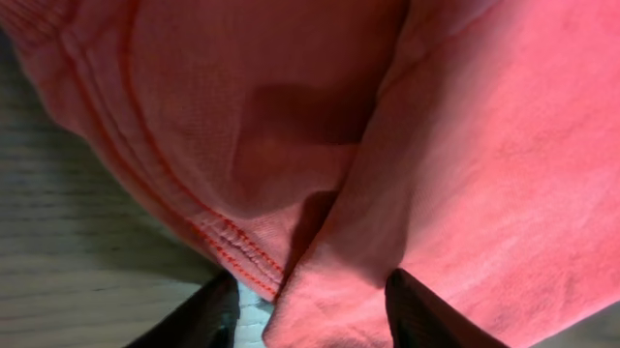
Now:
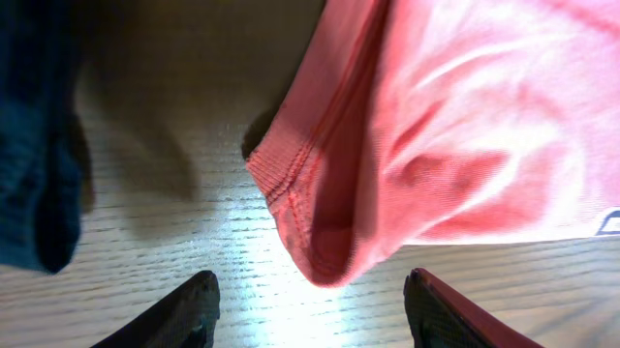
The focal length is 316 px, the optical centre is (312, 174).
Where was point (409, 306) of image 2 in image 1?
on the gripper
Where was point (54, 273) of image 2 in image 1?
out of view
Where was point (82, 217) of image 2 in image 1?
out of view
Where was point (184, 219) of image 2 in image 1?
out of view
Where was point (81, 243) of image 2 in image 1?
out of view
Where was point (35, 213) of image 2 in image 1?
out of view
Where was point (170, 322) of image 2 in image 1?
on the gripper
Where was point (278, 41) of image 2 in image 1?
out of view
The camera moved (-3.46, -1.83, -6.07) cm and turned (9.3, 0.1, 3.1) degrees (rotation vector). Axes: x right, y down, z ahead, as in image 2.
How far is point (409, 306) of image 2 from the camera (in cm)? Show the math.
In image 1: it moves with the camera, so can't triangulate
Depth ~ 9.4 cm
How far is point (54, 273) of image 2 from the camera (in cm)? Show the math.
In image 1: out of view, so can't triangulate
Depth ~ 9.1 cm
